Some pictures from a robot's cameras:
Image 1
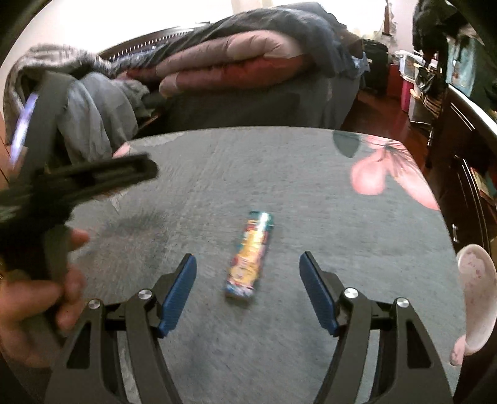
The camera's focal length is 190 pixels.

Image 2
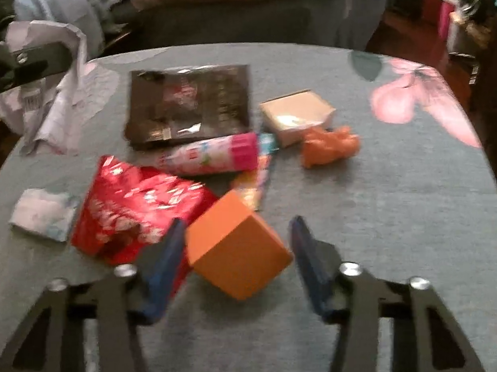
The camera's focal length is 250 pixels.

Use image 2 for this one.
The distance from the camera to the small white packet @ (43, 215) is 15 cm.
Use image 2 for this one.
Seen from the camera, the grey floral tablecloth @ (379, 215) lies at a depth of 14 cm.
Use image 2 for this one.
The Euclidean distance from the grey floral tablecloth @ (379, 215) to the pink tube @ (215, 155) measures 11 cm.
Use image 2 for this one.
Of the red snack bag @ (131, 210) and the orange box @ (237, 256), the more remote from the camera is the red snack bag.
